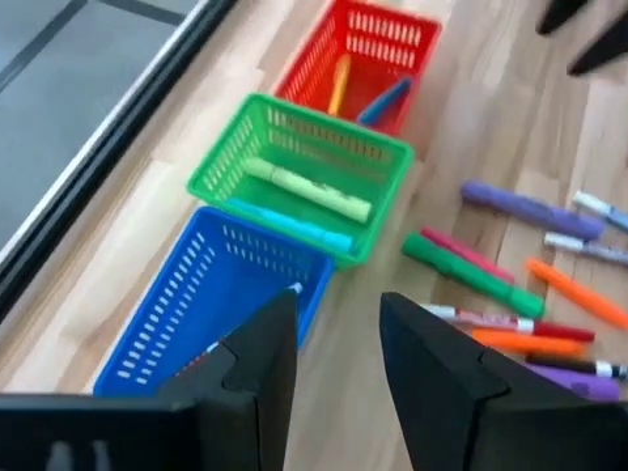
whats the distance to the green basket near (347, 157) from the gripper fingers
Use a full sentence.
The straight-line distance between the gripper tips and the green basket near (347, 157) is 290 mm.

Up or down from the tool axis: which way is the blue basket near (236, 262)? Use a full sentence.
To aim directly at the blue basket near (236, 262), the end effector must shift, in its own frame, down.

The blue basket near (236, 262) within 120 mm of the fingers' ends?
nope

